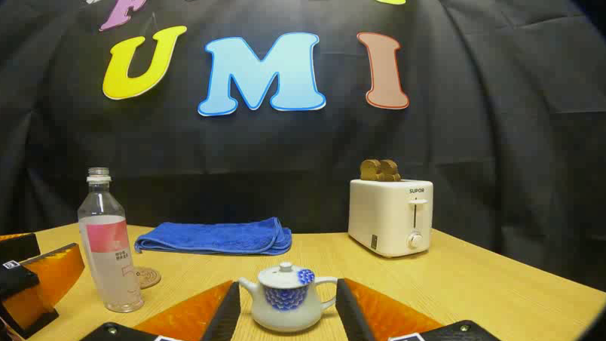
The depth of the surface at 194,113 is 59.1 cm.
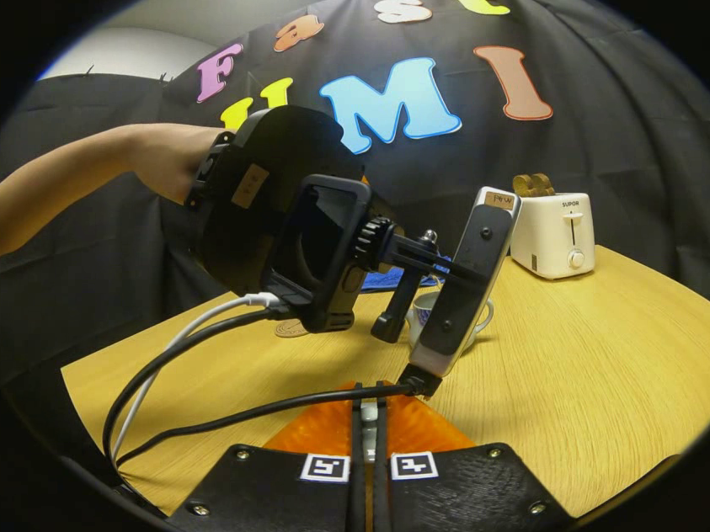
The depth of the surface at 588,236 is 33.4 cm.
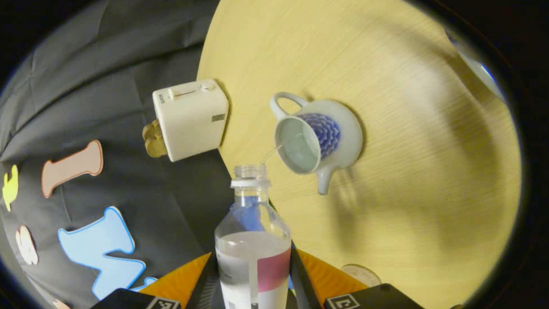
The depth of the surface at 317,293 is 7.0 cm.
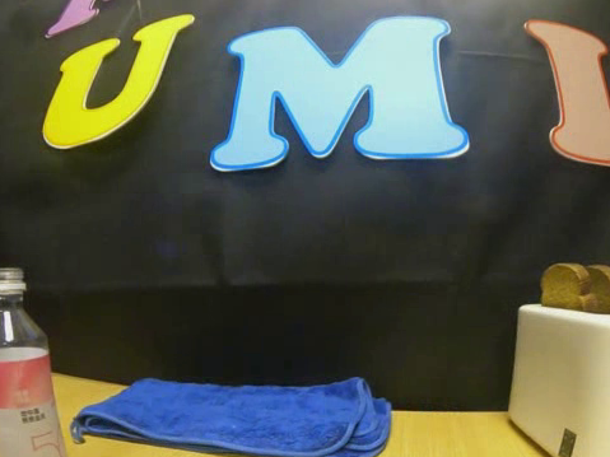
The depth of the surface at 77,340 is 57.7 cm.
